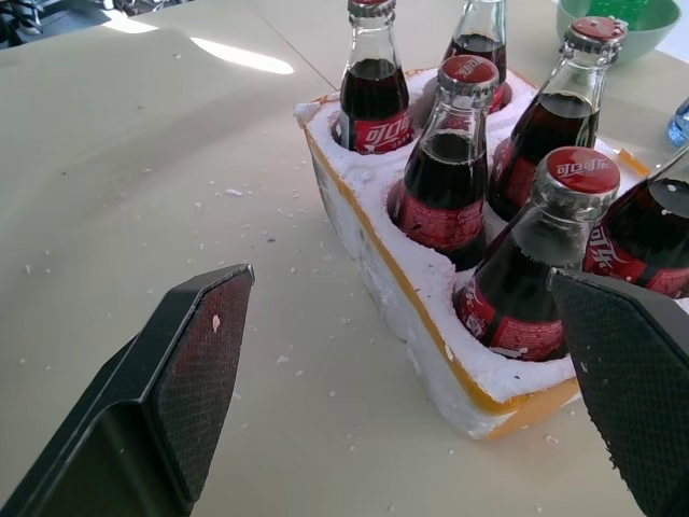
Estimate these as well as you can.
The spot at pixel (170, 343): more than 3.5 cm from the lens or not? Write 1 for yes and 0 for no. 1
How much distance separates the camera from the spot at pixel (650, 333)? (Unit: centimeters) 6.8 cm, roughly.
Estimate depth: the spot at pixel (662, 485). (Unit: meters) 0.064 m from the camera.
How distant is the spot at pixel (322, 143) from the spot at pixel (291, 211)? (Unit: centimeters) They're about 12.3 cm apart.
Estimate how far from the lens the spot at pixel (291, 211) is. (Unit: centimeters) Maybe 39.9 cm.
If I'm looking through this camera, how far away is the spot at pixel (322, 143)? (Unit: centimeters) The depth is 28.4 cm.
